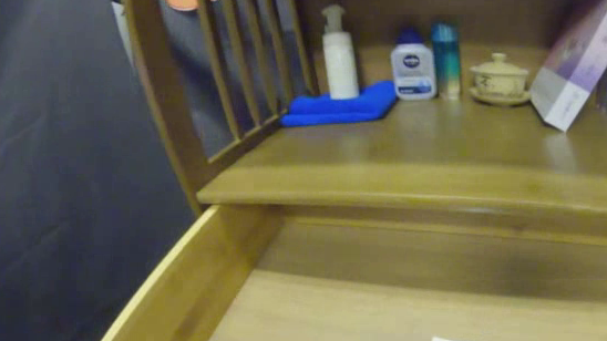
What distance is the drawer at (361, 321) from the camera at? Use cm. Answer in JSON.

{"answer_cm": 28}

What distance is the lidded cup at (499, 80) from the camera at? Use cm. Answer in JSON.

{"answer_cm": 41}

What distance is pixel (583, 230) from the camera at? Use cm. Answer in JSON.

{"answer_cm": 29}

